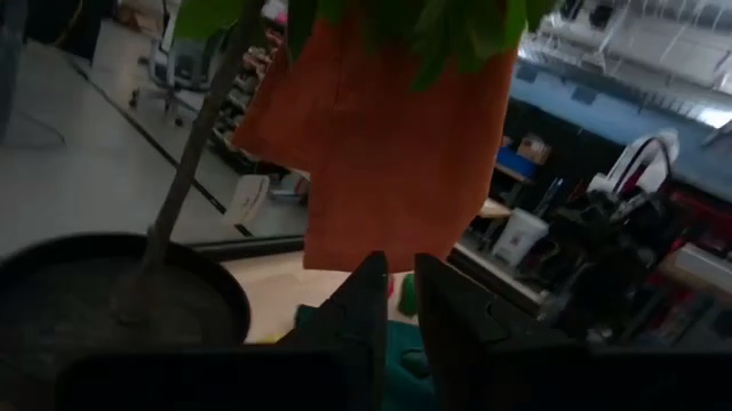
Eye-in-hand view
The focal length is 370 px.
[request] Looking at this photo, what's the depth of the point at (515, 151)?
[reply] around 4.908m
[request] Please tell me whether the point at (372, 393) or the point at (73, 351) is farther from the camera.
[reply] the point at (73, 351)
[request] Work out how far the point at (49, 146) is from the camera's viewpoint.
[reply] around 2.448m
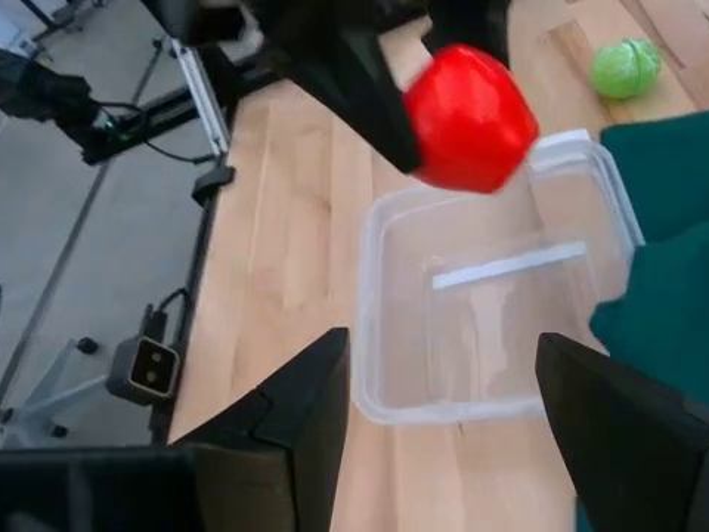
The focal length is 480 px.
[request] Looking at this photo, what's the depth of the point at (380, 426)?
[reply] around 0.329m
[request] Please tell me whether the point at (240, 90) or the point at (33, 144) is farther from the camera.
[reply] the point at (33, 144)
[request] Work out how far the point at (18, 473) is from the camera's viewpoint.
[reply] around 0.038m
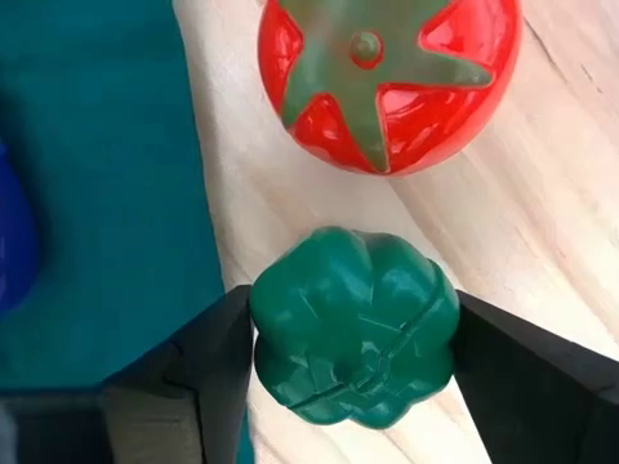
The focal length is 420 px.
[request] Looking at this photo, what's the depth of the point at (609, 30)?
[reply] around 0.115m
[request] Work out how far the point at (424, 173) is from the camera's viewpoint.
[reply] around 0.129m
